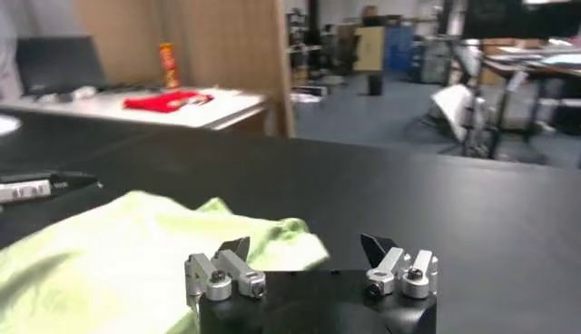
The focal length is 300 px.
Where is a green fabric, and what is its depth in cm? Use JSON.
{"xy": [92, 275], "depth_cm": 26.7}
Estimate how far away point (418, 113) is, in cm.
377.2
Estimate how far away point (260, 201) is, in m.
0.42
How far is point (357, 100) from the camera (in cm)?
470.6
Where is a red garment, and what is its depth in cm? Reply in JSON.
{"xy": [166, 103], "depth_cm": 102.3}
